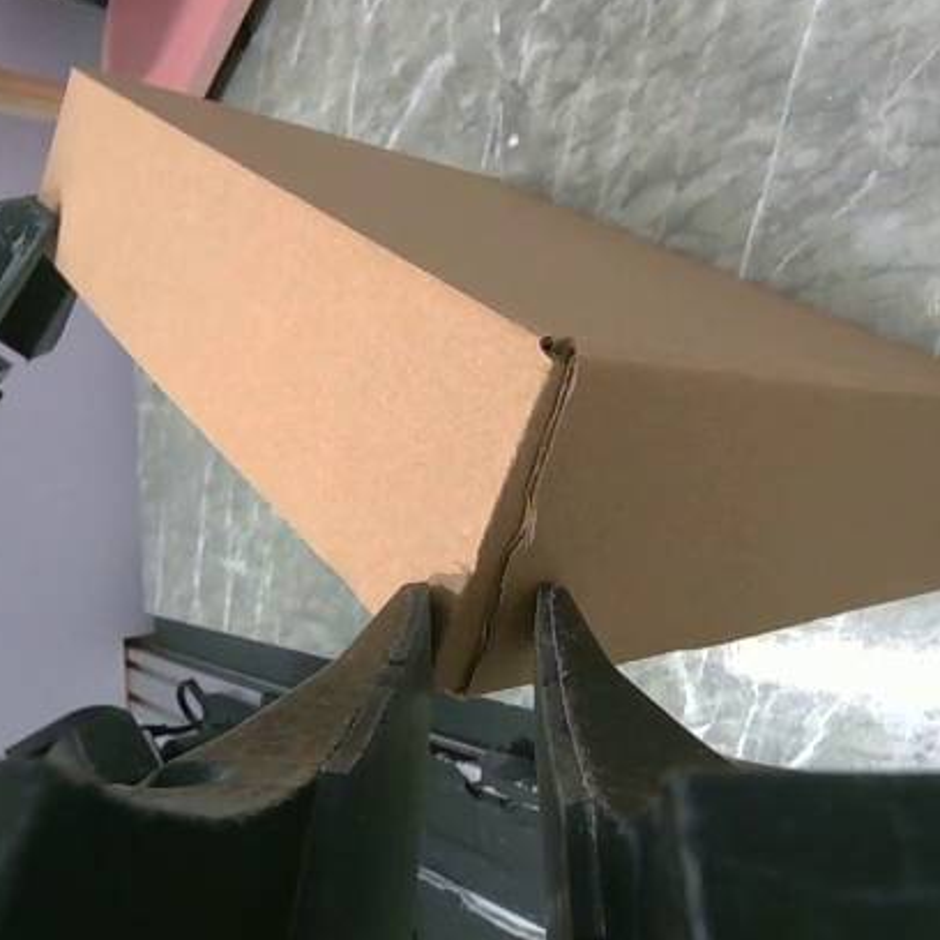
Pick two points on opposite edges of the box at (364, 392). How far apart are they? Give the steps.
Real size ~ 26.2 cm
Edges: (63, 273), (885, 598)
Apparent size = sqrt((885 - 63)**2 + (598 - 273)**2) = 884 px
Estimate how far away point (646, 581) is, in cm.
16.2
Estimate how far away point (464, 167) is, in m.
0.43
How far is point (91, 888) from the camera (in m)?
0.03
